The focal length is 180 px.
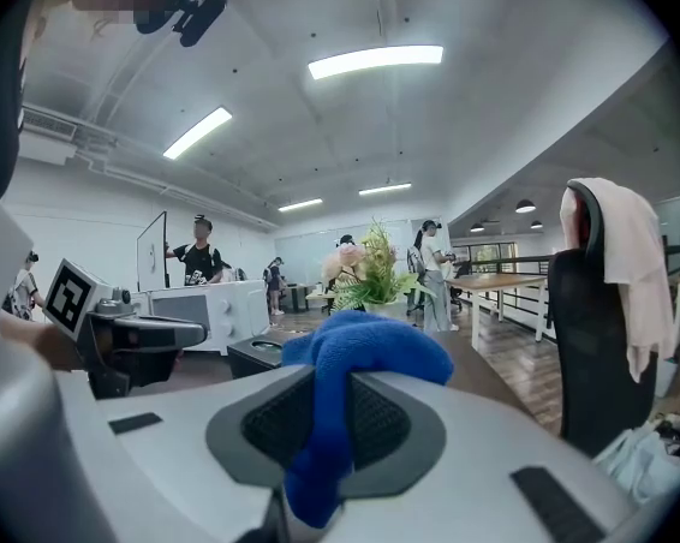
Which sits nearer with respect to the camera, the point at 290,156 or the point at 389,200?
the point at 290,156

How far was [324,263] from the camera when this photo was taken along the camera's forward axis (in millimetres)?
283

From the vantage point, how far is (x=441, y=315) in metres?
2.508

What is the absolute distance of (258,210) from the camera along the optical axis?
4820 millimetres

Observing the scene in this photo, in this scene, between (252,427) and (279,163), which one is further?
(279,163)

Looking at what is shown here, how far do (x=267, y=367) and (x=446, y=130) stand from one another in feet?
14.674

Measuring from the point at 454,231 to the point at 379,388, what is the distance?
20.011 ft

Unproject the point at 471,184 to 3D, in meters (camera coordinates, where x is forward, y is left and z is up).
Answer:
(3.126, -2.745, 1.813)

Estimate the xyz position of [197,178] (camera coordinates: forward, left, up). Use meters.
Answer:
(2.896, 2.916, 1.955)

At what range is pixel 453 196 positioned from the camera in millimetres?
4121

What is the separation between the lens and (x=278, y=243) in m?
5.335

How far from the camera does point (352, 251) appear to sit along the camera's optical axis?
0.261 meters

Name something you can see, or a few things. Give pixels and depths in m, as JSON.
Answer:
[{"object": "cloth", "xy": [362, 344], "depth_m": 0.095}]

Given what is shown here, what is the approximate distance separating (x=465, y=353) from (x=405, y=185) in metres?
4.356

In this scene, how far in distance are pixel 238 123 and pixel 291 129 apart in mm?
941

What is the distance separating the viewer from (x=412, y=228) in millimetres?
4904

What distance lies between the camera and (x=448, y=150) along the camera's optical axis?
3.431 metres

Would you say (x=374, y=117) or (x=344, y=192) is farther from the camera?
(x=344, y=192)
